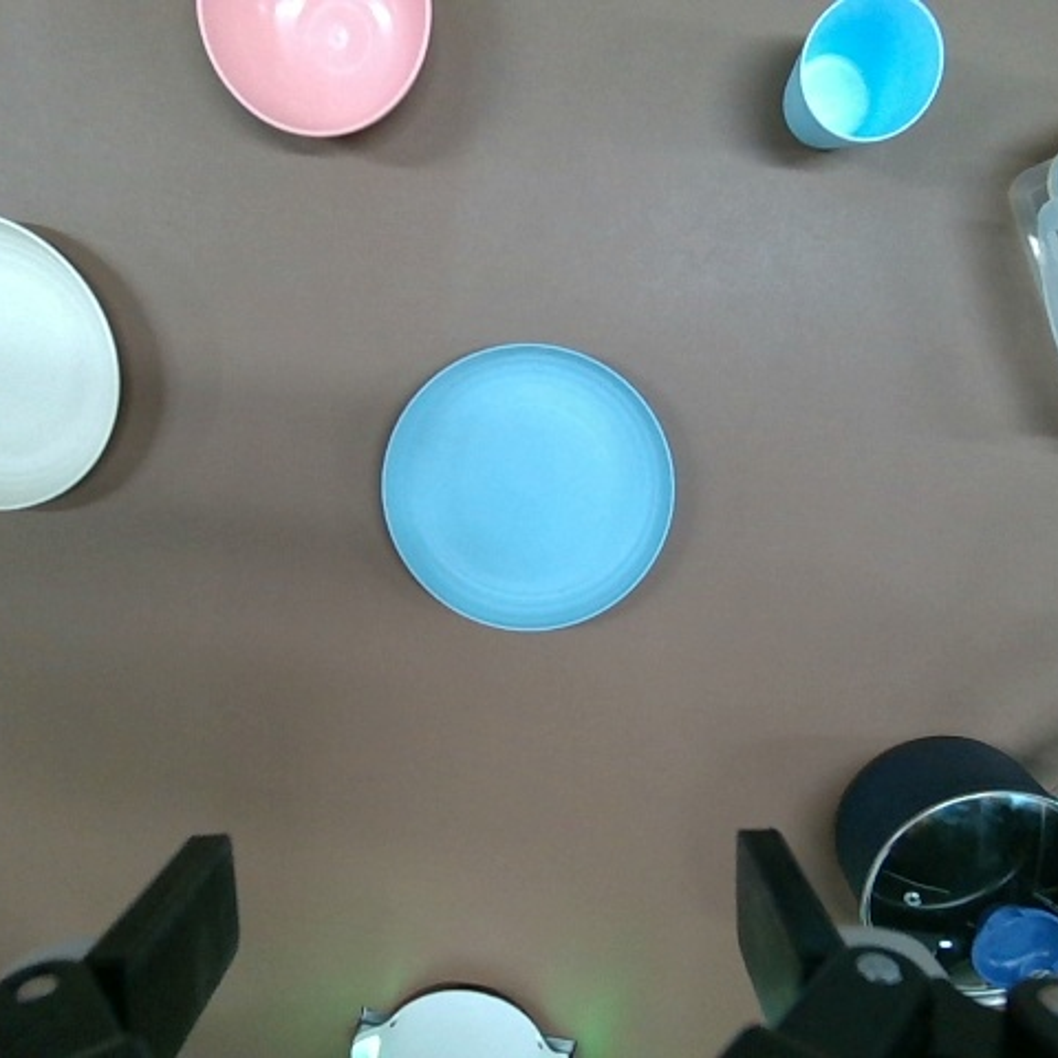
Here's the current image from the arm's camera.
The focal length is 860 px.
(1) What is the distance between the blue plate at (527, 463) and the pink plate at (316, 67), measured point to point? Answer in a sentence.
Solution: The straight-line distance between the blue plate at (527, 463) and the pink plate at (316, 67) is 28.6 cm.
(2) Can you estimate how wide the blue plate at (527, 463) actually is? Answer in a sentence.
Solution: Measured across, the blue plate at (527, 463) comes to 20.2 cm.
